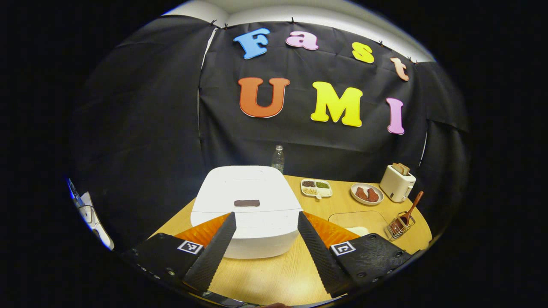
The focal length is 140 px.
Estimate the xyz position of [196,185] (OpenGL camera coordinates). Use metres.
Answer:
(-0.578, -0.240, -0.872)

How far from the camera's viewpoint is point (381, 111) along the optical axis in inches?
25.56

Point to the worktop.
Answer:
(274, 278)

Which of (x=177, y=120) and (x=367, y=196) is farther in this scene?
(x=177, y=120)

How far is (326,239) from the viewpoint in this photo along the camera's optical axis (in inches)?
3.17

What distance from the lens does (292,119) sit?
2.571 ft

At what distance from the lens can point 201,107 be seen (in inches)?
31.66

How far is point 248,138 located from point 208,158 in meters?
0.347

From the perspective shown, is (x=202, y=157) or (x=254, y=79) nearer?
(x=254, y=79)

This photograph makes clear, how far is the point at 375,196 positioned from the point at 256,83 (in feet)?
3.265

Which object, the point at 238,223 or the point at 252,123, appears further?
the point at 252,123

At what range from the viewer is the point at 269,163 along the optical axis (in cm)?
87.6

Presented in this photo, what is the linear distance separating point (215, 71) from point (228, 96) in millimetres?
275

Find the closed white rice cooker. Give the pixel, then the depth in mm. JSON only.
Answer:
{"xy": [248, 209], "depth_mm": 242}

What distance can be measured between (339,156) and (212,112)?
2.924ft

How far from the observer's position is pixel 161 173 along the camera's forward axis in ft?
2.002

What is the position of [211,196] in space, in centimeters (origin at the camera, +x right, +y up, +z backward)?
(-13.9, -9.9, -26.7)

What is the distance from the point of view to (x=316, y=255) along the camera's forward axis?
73 millimetres

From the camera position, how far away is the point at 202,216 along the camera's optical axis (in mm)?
204
